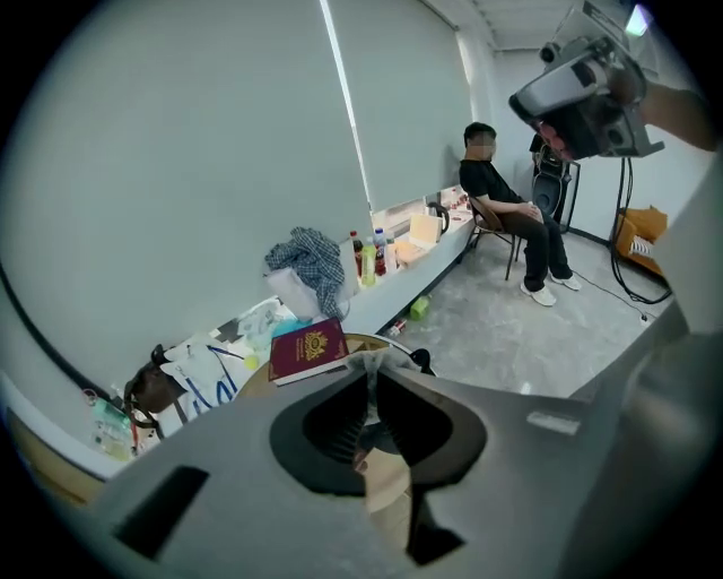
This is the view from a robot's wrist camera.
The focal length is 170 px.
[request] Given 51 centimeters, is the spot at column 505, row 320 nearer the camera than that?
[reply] No.
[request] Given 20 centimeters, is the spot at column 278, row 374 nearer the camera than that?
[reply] No.
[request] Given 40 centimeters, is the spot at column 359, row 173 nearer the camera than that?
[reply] No.
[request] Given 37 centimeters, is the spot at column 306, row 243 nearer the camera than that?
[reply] No.
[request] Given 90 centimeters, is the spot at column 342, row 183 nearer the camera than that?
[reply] Yes.
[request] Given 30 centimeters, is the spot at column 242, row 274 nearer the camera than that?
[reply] No.
